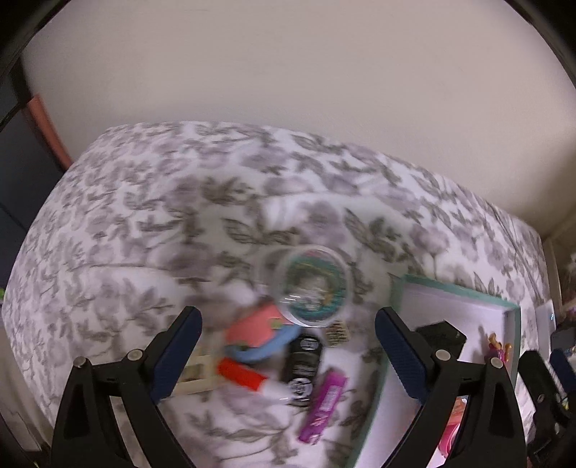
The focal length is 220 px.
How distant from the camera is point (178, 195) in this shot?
0.296 meters

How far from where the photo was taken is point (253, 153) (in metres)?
0.333

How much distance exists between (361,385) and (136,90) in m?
0.732

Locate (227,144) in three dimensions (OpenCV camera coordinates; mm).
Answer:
(-104, -180, 347)

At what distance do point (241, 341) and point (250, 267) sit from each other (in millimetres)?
84

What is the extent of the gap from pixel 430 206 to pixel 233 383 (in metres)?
0.352

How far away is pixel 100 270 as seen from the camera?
232 millimetres

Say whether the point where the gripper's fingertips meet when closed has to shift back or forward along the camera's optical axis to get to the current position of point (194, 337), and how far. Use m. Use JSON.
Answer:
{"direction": "back", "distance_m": 0.032}

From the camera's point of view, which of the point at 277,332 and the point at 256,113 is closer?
the point at 277,332

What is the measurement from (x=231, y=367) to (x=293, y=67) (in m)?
0.417

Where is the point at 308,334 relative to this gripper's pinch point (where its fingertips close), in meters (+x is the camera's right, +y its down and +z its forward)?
(0.020, 0.049, 0.069)

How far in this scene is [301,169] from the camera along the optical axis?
315 millimetres

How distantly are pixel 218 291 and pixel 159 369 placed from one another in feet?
0.541

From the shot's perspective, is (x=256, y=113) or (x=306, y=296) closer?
(x=306, y=296)

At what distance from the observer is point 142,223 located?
274mm

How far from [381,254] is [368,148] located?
20.8cm

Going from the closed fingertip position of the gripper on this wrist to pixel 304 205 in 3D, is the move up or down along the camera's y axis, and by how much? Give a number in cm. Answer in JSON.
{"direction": "up", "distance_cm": 8.9}

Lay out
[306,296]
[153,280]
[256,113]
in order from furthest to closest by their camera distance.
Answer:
1. [256,113]
2. [153,280]
3. [306,296]

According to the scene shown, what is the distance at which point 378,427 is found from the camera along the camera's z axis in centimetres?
15.6

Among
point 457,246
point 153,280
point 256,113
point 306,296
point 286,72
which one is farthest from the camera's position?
point 256,113

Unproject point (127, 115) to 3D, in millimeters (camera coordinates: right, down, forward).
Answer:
(-466, -386, 430)

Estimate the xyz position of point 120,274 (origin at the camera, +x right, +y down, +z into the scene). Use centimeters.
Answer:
(-22.0, 3.6, 22.9)

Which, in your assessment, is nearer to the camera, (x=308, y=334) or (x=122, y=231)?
(x=308, y=334)

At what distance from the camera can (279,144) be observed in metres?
0.343

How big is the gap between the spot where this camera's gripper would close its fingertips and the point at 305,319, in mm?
48

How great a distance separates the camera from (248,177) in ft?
1.010

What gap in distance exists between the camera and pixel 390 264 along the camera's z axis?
24.3 centimetres
